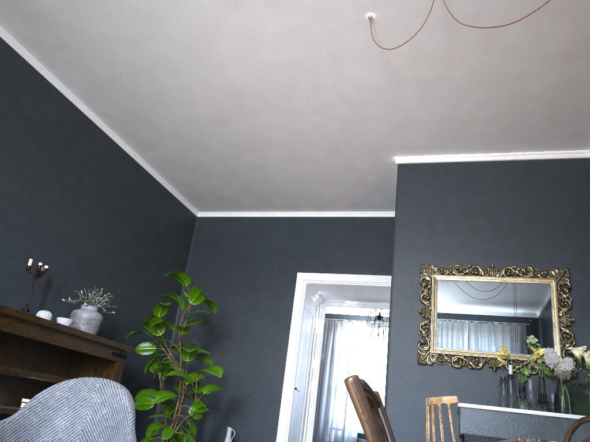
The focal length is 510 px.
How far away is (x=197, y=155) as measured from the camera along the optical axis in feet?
15.9

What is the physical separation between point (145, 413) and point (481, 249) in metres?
3.64

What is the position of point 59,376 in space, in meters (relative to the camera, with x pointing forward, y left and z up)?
(3.98, 1.84, -1.15)

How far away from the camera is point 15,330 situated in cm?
312

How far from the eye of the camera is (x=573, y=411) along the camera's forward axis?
312 cm

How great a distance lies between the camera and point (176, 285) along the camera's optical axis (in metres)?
5.72

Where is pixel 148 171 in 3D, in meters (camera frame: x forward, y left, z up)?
(5.19, 1.48, 0.59)

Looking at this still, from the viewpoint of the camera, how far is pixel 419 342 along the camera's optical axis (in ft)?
12.4

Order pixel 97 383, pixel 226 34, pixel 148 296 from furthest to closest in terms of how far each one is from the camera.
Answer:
pixel 148 296, pixel 226 34, pixel 97 383

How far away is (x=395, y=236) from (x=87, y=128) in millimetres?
2742

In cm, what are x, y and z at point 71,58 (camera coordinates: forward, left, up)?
(371, 162, 124)

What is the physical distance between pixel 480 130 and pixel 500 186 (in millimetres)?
508

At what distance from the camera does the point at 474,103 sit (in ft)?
11.9

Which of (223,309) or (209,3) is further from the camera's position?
(223,309)

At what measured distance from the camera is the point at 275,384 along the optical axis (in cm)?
513

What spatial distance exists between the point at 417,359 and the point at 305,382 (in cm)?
232

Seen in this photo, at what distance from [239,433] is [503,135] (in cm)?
366

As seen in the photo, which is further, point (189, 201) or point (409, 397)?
point (189, 201)

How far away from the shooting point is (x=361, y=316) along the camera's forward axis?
10.0 meters

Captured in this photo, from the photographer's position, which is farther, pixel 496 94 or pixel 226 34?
pixel 496 94

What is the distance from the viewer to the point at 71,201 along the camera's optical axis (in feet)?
13.7

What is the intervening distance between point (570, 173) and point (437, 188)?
3.31 feet

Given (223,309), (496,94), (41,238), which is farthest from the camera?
(223,309)
